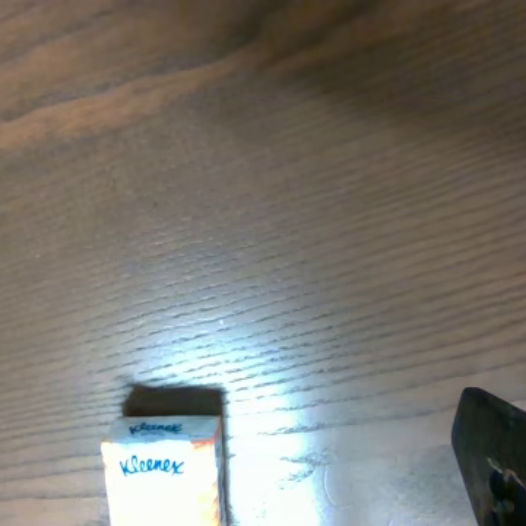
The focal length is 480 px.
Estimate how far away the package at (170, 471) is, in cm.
21.7
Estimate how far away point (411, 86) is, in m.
0.192
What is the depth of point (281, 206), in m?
0.208
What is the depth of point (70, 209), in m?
0.225
